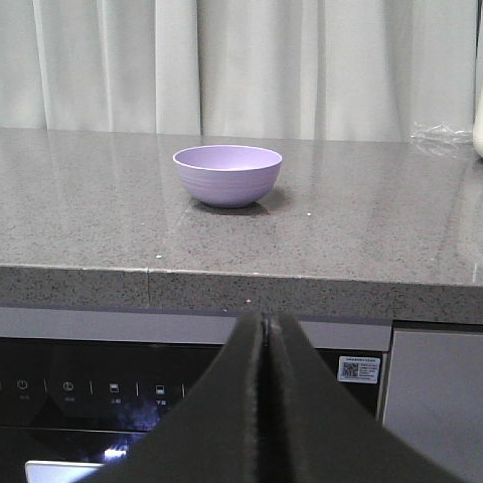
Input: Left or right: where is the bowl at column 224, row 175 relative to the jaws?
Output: left
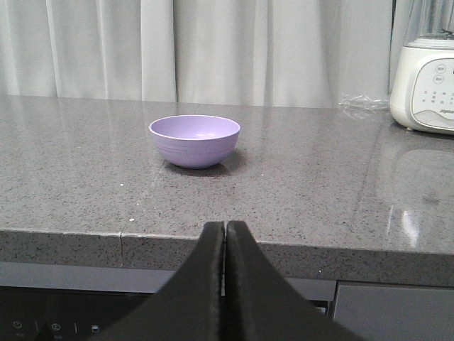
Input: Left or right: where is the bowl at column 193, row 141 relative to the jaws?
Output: left
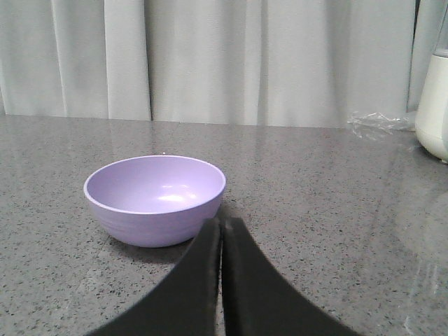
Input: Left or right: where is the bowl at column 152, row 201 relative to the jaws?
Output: left
